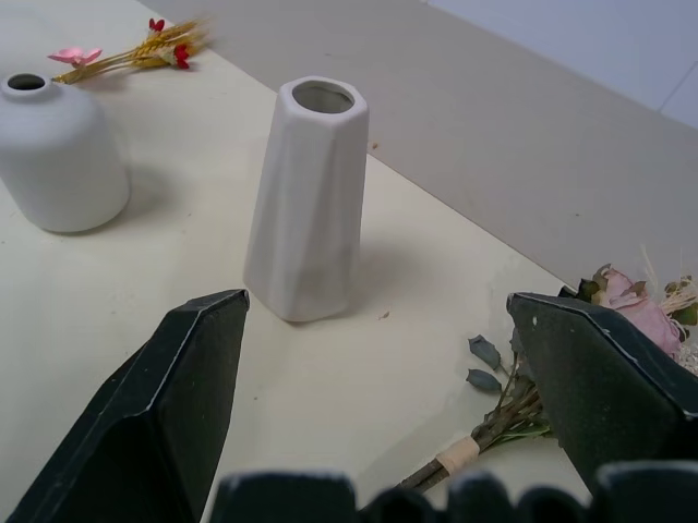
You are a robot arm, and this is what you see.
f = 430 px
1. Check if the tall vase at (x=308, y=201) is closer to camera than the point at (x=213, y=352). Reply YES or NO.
NO
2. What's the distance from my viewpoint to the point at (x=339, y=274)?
around 0.26m
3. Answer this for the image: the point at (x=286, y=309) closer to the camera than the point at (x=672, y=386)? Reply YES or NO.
NO
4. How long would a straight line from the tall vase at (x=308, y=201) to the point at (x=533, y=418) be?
around 0.18m
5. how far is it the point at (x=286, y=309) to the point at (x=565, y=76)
around 0.54m
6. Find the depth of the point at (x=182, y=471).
around 0.06m
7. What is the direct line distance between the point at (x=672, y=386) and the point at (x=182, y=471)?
around 0.07m
